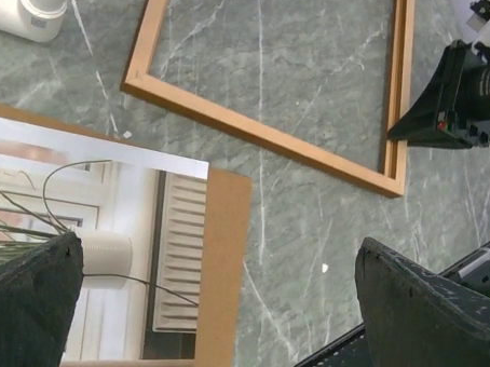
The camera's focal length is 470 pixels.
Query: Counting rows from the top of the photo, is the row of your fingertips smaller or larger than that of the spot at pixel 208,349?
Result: smaller
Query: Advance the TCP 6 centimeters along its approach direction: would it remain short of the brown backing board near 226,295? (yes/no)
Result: yes
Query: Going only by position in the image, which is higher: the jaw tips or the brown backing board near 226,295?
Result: the jaw tips
